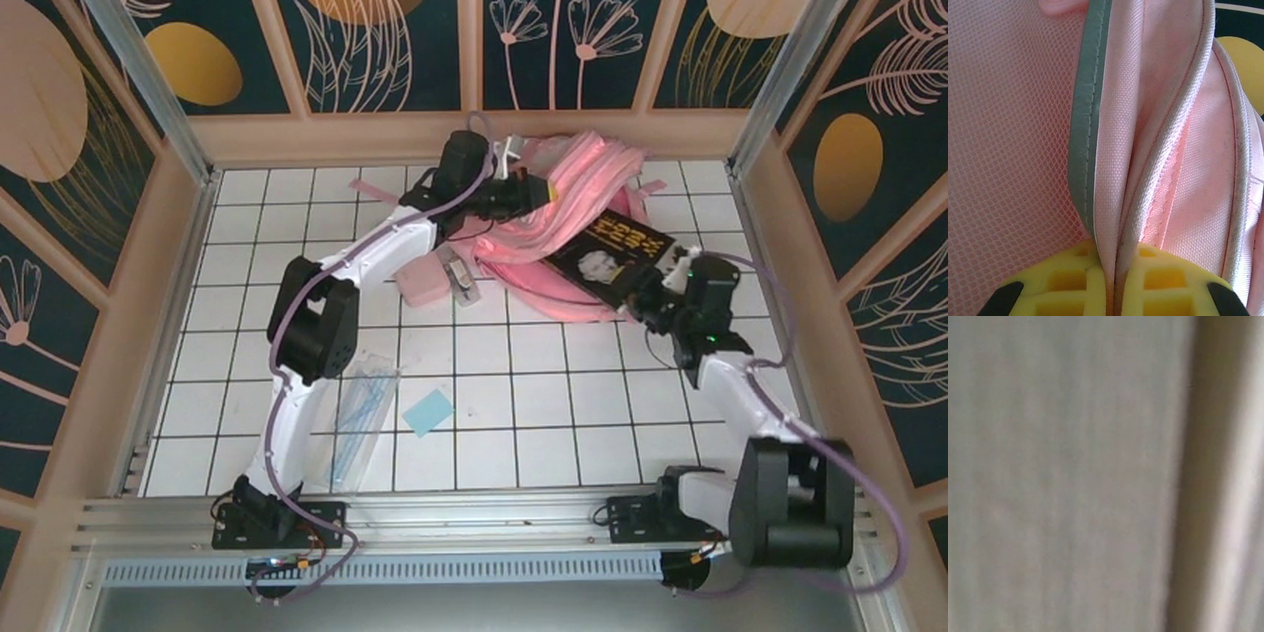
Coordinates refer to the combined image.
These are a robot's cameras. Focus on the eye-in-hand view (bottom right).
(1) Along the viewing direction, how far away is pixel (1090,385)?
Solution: 4.9 cm
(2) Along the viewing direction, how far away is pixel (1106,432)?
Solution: 4.9 cm
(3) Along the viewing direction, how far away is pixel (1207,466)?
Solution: 5.1 cm
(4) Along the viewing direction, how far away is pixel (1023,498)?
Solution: 4.9 cm
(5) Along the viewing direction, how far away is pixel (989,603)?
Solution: 5.0 cm
